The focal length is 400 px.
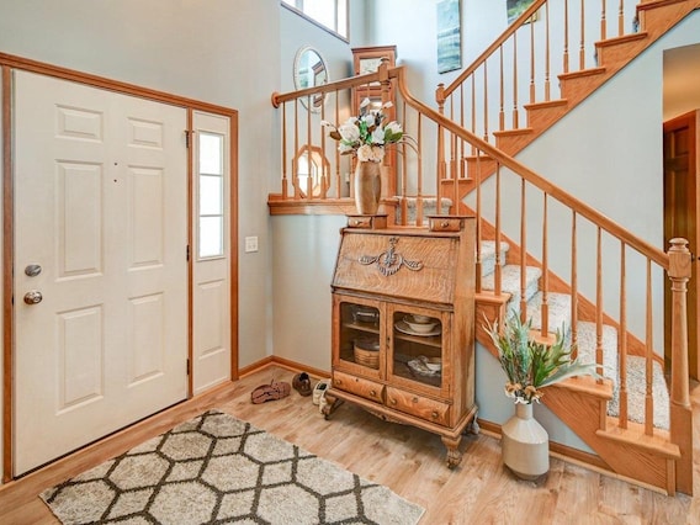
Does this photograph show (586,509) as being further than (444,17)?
No

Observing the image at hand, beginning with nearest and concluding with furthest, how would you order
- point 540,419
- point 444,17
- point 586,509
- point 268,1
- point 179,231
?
point 586,509
point 540,419
point 179,231
point 268,1
point 444,17

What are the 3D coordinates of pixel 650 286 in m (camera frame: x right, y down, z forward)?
(1.40, 0.11, 1.82)

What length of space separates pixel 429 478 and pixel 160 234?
83.8 inches

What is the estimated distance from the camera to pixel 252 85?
315 centimetres

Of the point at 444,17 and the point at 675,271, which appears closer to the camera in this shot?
the point at 675,271

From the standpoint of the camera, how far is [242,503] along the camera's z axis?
5.85ft

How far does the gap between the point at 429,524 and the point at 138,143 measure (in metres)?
2.55

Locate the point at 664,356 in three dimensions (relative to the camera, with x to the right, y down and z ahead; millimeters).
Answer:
(2365, 707, 2933)

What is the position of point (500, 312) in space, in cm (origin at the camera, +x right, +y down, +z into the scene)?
(84, 28, 218)

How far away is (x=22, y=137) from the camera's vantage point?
6.49 ft

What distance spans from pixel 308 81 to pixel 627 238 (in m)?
3.38

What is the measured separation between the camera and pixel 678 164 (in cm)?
296

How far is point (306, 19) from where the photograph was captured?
4.07 metres

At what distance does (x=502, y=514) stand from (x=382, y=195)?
6.18 feet

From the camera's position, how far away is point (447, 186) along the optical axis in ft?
11.6

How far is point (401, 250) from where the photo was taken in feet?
7.23

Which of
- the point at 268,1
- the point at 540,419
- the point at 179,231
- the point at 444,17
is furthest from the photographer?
the point at 444,17

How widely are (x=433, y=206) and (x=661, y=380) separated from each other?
188 cm

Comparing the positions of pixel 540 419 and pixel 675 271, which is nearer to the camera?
pixel 675 271

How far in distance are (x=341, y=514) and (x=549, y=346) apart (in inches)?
49.8

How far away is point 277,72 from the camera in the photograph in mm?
3374

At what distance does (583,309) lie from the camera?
2.89 metres
